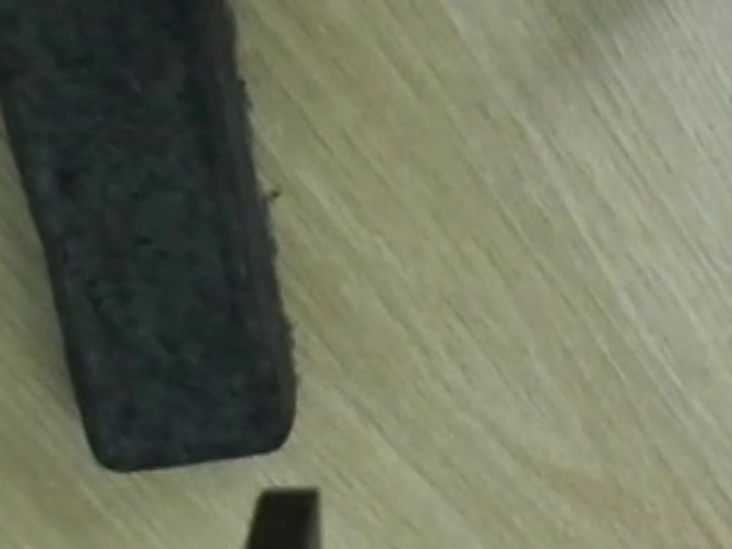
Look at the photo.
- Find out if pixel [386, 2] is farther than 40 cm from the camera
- no
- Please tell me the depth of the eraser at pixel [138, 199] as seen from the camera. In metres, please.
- 0.295 m
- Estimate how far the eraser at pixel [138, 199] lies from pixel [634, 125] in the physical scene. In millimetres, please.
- 119 mm
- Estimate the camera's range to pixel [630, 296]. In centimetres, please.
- 32.9 cm
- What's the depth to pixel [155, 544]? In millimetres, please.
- 361 mm
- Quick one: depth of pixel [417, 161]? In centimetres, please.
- 31.9 cm
